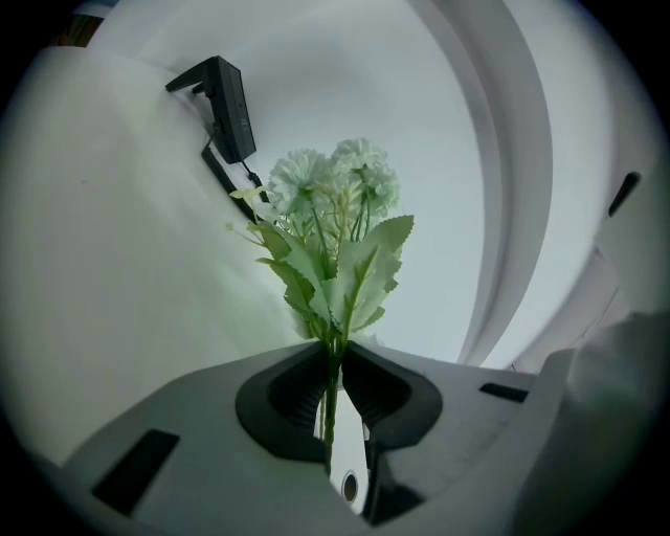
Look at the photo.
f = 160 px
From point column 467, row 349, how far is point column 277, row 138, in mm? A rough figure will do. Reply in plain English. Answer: Roughly 1789 mm.
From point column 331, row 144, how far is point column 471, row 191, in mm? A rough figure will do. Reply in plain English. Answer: Roughly 427 mm.
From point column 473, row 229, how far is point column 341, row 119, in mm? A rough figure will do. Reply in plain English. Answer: Roughly 529 mm.
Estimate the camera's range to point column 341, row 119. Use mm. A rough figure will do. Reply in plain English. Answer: I'd say 275 mm.
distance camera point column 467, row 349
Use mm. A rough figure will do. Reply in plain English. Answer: Maybe 1032 mm.
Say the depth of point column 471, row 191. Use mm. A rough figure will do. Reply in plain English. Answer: 363 mm or so.
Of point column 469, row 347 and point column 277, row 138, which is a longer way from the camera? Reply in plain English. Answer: Point column 469, row 347 is further.
